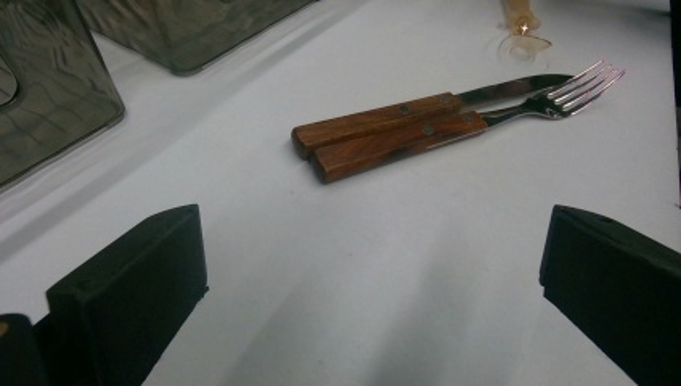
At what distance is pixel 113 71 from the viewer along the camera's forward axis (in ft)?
0.656

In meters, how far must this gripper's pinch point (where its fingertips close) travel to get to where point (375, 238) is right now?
0.037

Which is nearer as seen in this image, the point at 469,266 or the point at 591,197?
the point at 469,266

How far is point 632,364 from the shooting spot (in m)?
0.062

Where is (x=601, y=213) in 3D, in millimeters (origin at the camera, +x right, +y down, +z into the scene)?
(128, 10, 169)

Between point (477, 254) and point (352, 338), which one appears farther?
point (477, 254)

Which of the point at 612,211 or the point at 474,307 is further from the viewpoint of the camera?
the point at 612,211

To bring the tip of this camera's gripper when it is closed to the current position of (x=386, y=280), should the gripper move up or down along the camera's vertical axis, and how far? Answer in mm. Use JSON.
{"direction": "down", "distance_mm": 27}

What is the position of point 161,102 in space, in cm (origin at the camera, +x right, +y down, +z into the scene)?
(-9.7, -4.9, 18.8)

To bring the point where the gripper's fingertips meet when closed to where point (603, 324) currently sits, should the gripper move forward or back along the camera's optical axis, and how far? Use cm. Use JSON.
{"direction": "back", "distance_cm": 4.7}

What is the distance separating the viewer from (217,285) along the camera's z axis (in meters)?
0.129

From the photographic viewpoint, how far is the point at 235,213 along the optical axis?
0.149 metres

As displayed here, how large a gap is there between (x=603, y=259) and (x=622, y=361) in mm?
18

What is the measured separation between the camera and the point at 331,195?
0.160 m

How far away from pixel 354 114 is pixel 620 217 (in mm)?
140

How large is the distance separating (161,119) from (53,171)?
0.170ft

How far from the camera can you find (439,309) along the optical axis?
0.433 feet

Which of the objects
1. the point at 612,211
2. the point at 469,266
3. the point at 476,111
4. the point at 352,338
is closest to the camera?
the point at 352,338

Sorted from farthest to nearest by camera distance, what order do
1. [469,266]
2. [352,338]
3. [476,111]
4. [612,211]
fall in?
[476,111] → [612,211] → [469,266] → [352,338]

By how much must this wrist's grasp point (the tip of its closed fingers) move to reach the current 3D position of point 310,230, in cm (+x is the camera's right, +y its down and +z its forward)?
(-2.2, 0.9, 3.4)

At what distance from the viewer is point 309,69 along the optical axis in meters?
0.218

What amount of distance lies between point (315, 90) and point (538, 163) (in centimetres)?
13.1

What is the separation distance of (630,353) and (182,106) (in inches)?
7.87

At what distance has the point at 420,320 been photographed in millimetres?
129

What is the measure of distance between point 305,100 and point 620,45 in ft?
0.873

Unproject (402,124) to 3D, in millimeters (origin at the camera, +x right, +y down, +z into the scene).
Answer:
(32, -35, 181)

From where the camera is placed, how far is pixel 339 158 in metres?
0.161
